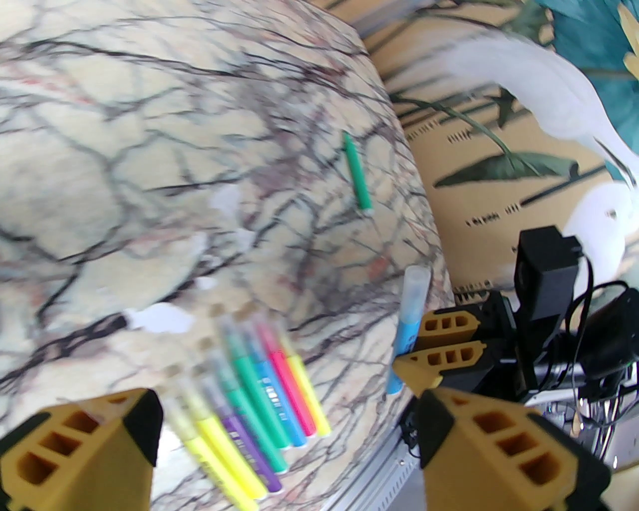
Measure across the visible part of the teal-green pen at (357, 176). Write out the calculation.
True size ≈ 12.0 cm
Endpoints: (345, 131), (368, 215)
Size in pixels = √((368 − 345)² + (215 − 131)²) = 87 px
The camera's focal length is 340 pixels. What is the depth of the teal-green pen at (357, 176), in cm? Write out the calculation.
Distance = focal length × true size / size in pixels = 340 × 12.0 / 87 = 46.9 cm
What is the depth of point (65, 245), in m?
0.17
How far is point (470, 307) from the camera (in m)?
0.22
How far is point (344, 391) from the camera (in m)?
0.33
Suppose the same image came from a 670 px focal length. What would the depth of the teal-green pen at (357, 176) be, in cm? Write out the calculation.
Distance = focal length × true size / size in pixels = 670 × 12.0 / 87 = 92.4 cm
